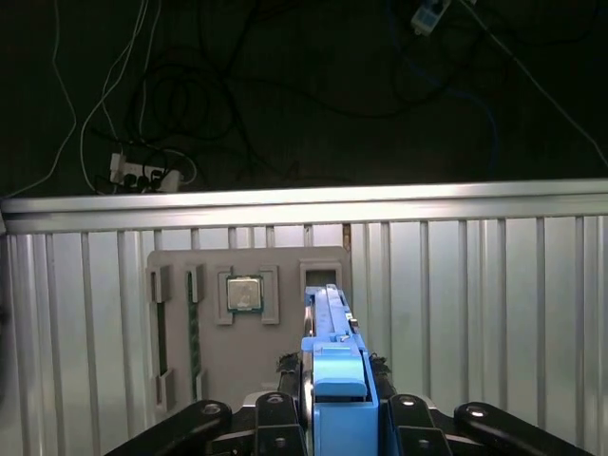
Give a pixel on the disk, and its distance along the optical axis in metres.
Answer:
[334,328], 0.160 metres

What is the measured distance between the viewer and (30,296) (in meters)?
0.400

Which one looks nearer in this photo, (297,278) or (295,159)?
(297,278)

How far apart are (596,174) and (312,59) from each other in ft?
3.227

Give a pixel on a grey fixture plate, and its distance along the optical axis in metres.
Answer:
(236,359), 0.389 metres

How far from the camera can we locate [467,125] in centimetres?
119.1

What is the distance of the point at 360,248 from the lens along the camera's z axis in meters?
0.389

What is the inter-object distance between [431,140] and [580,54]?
53.5cm

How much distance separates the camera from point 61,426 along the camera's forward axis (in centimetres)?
40.6

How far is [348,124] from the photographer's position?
1199 millimetres

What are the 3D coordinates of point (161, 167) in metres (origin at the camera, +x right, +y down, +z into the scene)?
(-0.468, -0.213, 1.228)

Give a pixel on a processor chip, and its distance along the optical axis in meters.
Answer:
(244, 295), 0.374 meters

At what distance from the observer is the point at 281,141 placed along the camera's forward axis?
1207 mm

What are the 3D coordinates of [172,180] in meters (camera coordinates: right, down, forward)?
(-0.425, -0.170, 1.212)

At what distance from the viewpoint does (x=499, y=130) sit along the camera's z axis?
119.0 cm

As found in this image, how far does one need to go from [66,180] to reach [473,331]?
4.337 feet

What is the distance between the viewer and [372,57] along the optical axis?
1185 mm

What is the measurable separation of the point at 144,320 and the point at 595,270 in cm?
47.3

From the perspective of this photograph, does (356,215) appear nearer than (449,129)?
Yes
